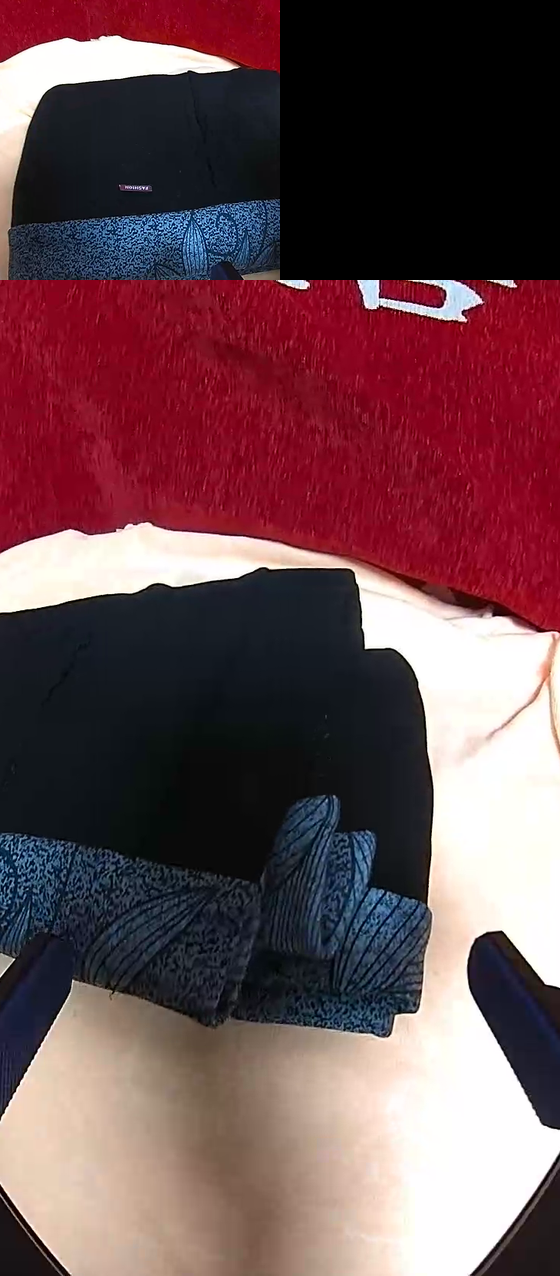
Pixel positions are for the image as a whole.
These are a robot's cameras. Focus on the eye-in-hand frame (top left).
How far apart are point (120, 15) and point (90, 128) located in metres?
0.22

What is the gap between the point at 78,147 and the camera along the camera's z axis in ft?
0.66

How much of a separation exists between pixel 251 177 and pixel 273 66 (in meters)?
0.29

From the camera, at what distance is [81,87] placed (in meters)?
0.26

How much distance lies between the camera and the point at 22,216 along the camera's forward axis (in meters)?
0.16

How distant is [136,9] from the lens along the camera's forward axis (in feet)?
1.11

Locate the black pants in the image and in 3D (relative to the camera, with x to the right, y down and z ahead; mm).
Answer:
(143, 141), at (3, 1, 200)

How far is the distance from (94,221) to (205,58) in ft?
1.04

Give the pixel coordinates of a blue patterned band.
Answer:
[143,245]

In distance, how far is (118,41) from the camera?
367 mm

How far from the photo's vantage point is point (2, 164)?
9.40 inches

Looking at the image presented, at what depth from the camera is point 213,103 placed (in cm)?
21.8

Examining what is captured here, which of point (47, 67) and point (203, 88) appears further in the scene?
point (47, 67)

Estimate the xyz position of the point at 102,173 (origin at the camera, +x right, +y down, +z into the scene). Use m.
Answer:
(-0.027, 0.024, 0.183)

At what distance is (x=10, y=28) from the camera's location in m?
0.32

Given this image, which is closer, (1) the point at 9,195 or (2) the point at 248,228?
(2) the point at 248,228

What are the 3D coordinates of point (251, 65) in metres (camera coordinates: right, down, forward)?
(0.181, -0.125, 0.382)

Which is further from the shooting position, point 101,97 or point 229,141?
point 101,97

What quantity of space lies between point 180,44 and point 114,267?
330mm
